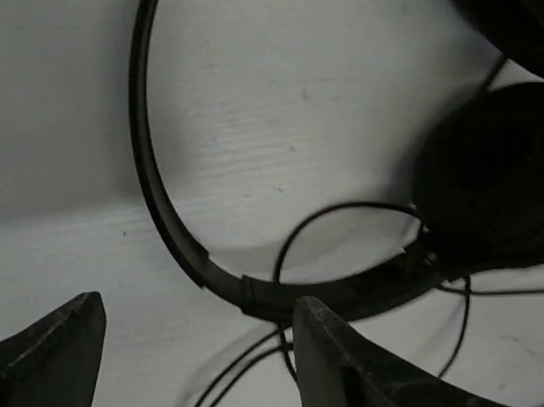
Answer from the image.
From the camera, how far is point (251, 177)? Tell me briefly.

The distance between the lens and point (251, 177) is 8.4 inches.

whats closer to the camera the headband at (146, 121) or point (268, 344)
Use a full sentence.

The nearer to the camera, of the headband at (146, 121) and point (268, 344), is the headband at (146, 121).

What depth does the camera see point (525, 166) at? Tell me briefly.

The z-distance from the camera to point (525, 166) is 7.5 inches.

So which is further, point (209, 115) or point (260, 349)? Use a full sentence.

Seen from the camera, of point (209, 115) and point (260, 349) the further one is point (260, 349).

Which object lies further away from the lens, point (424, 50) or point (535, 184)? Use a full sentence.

Ranking point (424, 50) and point (535, 184) by depth, the farther comes out as point (424, 50).

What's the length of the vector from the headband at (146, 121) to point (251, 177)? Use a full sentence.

In the real scene, the headband at (146, 121) and point (251, 177) are separated by 1.9 inches, point to point.

